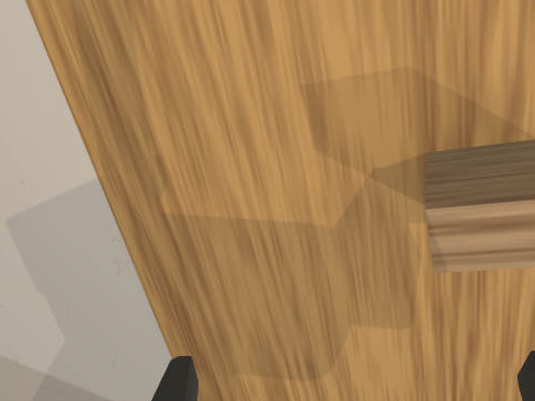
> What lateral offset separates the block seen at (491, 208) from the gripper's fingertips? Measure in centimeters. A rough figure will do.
5 cm right
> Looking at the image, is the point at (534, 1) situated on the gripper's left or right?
right
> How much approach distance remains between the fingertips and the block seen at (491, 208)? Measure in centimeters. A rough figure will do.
approx. 7 cm
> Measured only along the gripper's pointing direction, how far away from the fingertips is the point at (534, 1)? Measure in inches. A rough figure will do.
approx. 5 in
